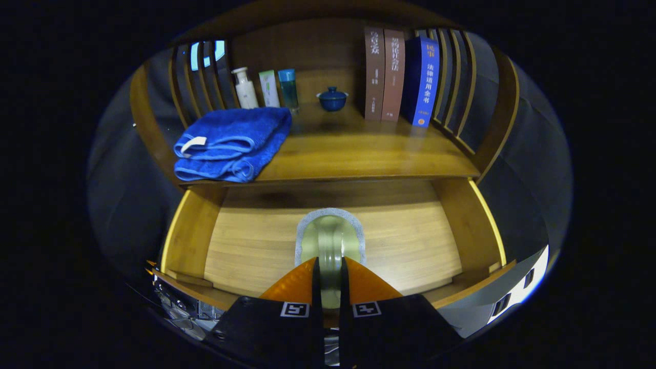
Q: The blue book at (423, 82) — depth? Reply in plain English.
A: Roughly 0.217 metres from the viewpoint.
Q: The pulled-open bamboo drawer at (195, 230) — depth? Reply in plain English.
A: Roughly 0.229 metres from the viewpoint.
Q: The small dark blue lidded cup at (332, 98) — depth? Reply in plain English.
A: Roughly 0.311 metres from the viewpoint.
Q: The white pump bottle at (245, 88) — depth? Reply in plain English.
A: Roughly 0.278 metres from the viewpoint.
